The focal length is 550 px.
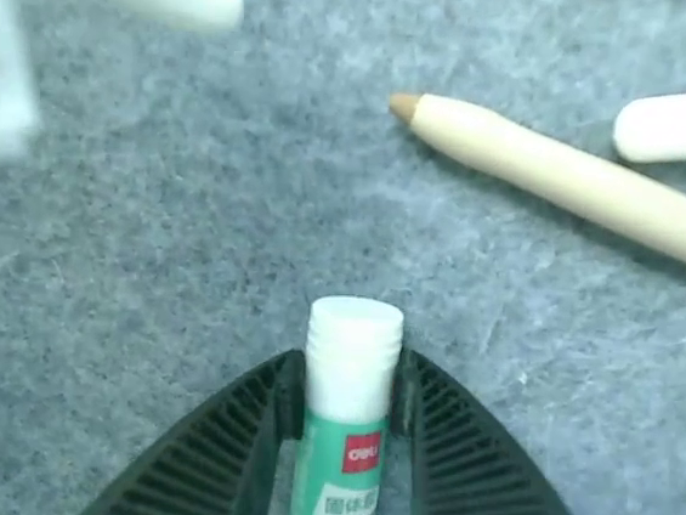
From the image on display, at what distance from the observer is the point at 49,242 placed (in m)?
0.139

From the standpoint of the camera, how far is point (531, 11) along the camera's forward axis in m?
0.105

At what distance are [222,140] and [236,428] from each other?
0.062 meters

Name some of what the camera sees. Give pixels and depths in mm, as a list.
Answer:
- beige pen [550, 174]: 101 mm
- green-and-white glue stick [350, 399]: 109 mm

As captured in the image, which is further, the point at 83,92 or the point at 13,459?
the point at 13,459

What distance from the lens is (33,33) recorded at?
0.129 m

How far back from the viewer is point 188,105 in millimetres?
123

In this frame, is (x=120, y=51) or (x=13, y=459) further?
(x=13, y=459)

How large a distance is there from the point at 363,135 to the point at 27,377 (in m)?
0.112

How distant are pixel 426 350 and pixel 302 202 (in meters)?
0.043

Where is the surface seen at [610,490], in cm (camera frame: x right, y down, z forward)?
(5.8, 5.0, 11.8)

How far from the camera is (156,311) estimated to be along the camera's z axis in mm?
135

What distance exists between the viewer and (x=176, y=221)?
12.9 centimetres

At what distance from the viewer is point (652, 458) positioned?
0.115 m

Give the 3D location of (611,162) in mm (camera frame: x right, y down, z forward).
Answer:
(49, -17, 101)

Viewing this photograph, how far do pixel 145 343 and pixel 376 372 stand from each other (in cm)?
6.3

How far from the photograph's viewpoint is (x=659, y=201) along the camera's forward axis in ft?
0.319
